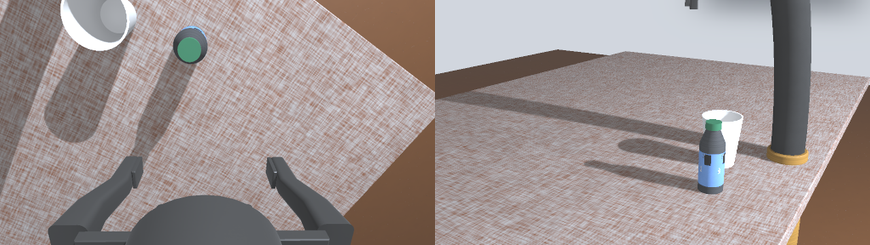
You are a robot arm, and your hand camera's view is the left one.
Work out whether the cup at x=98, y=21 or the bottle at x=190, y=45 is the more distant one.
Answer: the cup
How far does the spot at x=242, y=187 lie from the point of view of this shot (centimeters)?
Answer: 59.9 centimeters
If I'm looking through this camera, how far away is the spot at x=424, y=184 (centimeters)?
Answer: 155.2 centimeters
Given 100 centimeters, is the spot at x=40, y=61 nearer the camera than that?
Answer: yep
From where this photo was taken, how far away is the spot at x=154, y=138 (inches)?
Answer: 21.5 inches
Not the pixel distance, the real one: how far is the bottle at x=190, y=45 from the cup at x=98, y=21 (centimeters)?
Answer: 19.2 centimeters
